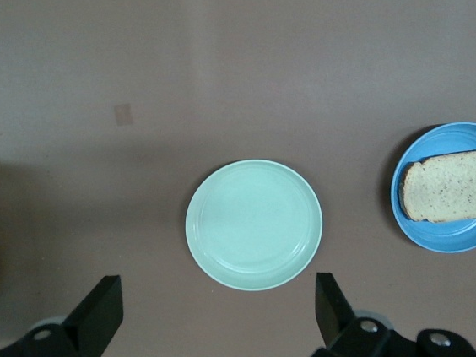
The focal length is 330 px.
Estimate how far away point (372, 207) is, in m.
0.501
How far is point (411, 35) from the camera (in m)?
0.466
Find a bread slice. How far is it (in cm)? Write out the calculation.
Position in the image: (444, 188)
Opposite edges: (443, 155), (448, 221)
Size in pixels = sqrt((448 - 443)^2 + (221 - 155)^2) = 66 px
Physical size: about 10.1 cm
Distance = focal length * physical size / size in pixels = 330 * 10.1 / 66 = 50.5 cm
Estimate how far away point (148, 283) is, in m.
0.503
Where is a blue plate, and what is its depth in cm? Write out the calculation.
Position in the image: (462, 235)
Opposite edges: (449, 123), (449, 251)
Size in pixels = 251 - 123 = 128 px
Physical size: about 19.4 cm
Distance = focal length * physical size / size in pixels = 330 * 19.4 / 128 = 50.0 cm
